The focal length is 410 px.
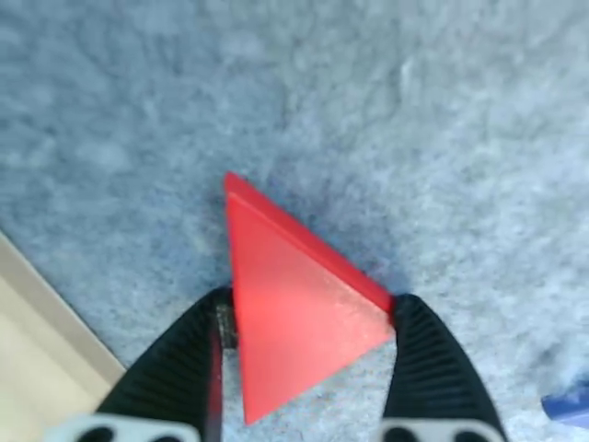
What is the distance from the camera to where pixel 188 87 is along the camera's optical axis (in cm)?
8.5

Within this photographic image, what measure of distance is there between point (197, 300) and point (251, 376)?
0.090 ft

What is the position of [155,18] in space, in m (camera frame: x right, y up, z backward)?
(-0.028, 0.038, -0.078)

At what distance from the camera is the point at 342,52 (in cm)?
8.2

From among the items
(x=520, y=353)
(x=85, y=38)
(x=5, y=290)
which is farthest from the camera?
(x=520, y=353)

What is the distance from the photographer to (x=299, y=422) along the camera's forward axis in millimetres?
160

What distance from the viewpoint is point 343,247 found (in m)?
0.109

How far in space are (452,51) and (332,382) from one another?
0.111 metres

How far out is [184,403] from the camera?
0.081 meters

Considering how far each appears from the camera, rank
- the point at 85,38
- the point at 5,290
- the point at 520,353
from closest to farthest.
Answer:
the point at 85,38 → the point at 5,290 → the point at 520,353

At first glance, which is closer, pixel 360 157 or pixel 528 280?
pixel 360 157

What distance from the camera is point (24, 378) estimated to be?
142 millimetres

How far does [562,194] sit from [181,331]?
0.319 ft

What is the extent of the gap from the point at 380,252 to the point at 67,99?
0.081 m

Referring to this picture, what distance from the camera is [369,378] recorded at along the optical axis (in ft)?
0.471

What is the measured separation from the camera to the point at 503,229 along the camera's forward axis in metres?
0.107

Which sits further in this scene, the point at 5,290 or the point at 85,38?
the point at 5,290

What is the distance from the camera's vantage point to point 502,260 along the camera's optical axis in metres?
0.113

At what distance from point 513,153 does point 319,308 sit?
59 mm

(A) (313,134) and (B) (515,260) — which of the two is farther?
(B) (515,260)

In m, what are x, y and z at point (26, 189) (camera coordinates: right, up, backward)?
(-0.066, 0.008, -0.099)

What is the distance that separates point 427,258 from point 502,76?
0.049m

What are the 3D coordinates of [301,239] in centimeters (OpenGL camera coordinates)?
(-0.1, -0.4, -9.8)
